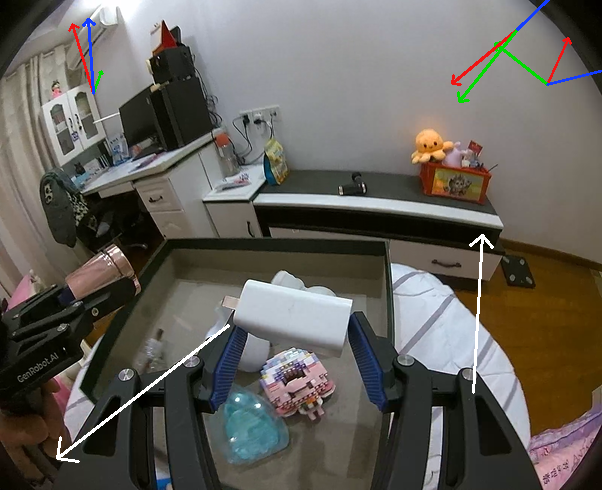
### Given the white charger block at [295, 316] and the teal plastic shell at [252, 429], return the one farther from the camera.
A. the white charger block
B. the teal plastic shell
B. the teal plastic shell

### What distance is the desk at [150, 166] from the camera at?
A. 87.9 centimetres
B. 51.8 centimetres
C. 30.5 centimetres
A. 87.9 centimetres

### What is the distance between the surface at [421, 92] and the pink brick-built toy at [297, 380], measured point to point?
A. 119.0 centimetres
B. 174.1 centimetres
A. 119.0 centimetres

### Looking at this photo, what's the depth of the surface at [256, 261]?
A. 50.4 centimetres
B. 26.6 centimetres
B. 26.6 centimetres

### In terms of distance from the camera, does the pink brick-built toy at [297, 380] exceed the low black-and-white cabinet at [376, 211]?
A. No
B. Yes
A. No

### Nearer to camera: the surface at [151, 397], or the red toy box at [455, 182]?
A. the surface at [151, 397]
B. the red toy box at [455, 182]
A. the surface at [151, 397]

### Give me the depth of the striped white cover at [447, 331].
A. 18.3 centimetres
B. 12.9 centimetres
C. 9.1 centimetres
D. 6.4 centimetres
A. 18.3 centimetres

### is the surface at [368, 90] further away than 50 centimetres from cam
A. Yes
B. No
A. Yes

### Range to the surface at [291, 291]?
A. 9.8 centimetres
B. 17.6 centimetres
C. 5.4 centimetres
A. 9.8 centimetres

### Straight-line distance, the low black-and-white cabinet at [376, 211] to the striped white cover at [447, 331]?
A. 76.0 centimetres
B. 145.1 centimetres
A. 76.0 centimetres

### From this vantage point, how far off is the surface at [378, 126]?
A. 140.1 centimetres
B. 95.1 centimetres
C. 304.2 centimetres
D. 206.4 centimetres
B. 95.1 centimetres

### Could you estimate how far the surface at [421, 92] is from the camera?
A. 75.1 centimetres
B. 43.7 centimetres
A. 75.1 centimetres

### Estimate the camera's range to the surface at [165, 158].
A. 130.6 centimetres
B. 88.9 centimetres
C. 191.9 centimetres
B. 88.9 centimetres

